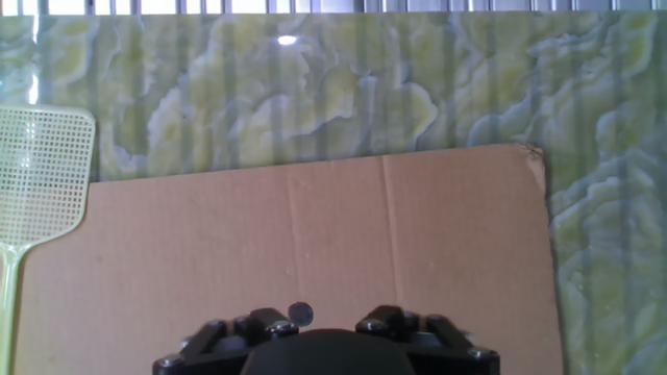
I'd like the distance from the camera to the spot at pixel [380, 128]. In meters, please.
Maybe 0.43 m.
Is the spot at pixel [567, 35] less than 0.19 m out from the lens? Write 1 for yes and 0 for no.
0
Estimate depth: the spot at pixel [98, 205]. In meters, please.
I'd estimate 0.41 m.
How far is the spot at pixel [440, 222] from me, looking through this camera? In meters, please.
Its depth is about 0.43 m.
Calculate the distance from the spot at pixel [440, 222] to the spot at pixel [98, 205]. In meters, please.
I'd say 0.30 m.
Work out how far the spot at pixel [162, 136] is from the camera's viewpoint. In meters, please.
0.42 m, roughly.
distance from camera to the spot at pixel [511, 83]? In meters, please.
I'd say 0.44 m.
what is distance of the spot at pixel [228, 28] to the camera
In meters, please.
Looks like 0.43 m.
